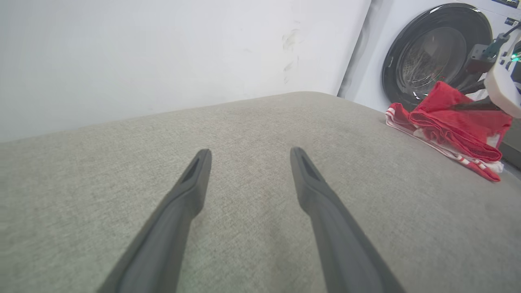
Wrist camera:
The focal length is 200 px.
Quick one: depth of the pale wall seen at (162, 52)?
The pale wall seen at (162, 52) sits 16.1in from the camera.
Depth estimate for the surface at (115, 235), please.
From the lens, the surface at (115, 235) is about 4.5in away.
Looking at this photo, what's the depth of the surface at (434, 147)?
The surface at (434, 147) sits 12.7in from the camera.
The surface at (143, 41) closer than the surface at (305, 192)?
No.
Where along the depth axis is the surface at (62, 253), counting from the camera?
The camera is separated from the surface at (62, 253) by 4.0in.
If you measured straight from the pale wall seen at (162, 52) to the surface at (434, 147) with a ruler, what would you get?
The distance separating the pale wall seen at (162, 52) and the surface at (434, 147) is roughly 21.2in.
